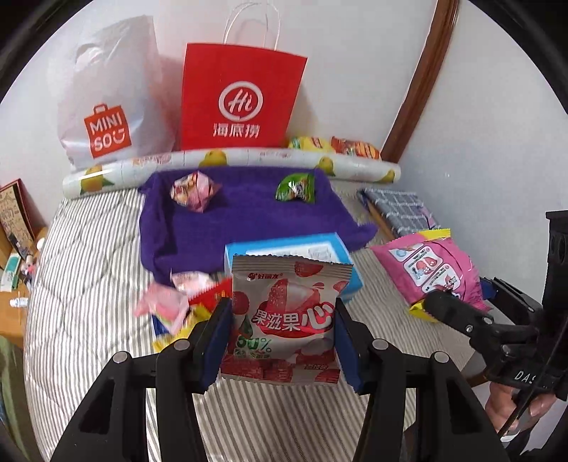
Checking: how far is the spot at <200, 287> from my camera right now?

Approx. 219 mm.

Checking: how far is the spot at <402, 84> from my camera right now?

Approx. 494 mm.

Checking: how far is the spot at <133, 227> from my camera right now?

Approx. 295 mm.

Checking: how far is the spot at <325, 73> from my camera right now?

Approx. 435 mm.

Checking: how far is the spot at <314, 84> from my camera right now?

Approx. 456 mm.

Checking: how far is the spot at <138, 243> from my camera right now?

Approx. 281 mm.

